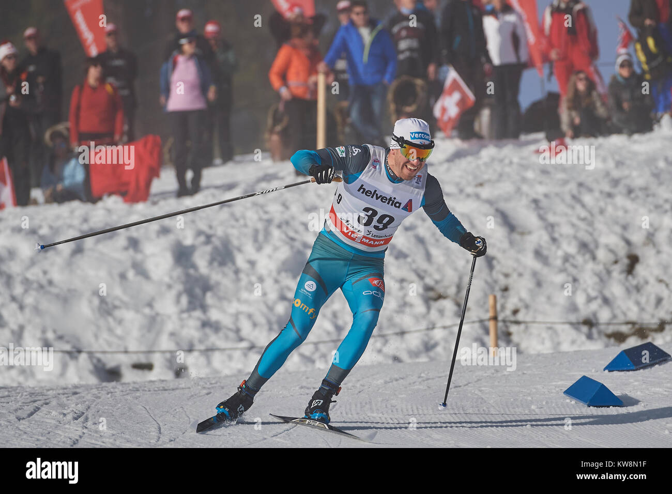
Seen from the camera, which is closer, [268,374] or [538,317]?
[268,374]

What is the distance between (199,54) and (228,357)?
5.93 meters

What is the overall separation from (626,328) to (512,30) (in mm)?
6704

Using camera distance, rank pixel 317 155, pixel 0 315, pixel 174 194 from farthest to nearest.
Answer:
pixel 174 194
pixel 0 315
pixel 317 155

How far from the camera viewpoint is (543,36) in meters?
13.5

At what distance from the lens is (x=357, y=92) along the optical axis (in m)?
12.3

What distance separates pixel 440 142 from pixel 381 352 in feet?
21.0

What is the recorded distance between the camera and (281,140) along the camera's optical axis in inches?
517

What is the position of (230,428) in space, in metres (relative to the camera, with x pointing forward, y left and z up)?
(4.48, 0.67, -1.15)

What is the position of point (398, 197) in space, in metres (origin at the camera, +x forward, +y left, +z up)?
(4.57, -0.40, 0.32)

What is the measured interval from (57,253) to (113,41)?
4.86 metres

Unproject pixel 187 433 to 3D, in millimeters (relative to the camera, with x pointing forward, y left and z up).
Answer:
(4441, 931, -1168)

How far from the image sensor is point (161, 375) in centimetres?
782

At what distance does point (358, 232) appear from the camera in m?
4.60

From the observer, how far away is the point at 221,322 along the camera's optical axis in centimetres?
848

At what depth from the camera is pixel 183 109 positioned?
11438 millimetres

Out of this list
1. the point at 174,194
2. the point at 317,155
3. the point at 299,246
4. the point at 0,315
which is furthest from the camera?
the point at 174,194

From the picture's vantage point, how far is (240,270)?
364 inches

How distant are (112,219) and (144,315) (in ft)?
8.61

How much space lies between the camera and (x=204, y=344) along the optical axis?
8188 mm

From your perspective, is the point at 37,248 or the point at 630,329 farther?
the point at 630,329

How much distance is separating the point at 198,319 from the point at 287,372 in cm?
167

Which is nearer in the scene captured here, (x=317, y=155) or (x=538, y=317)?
(x=317, y=155)
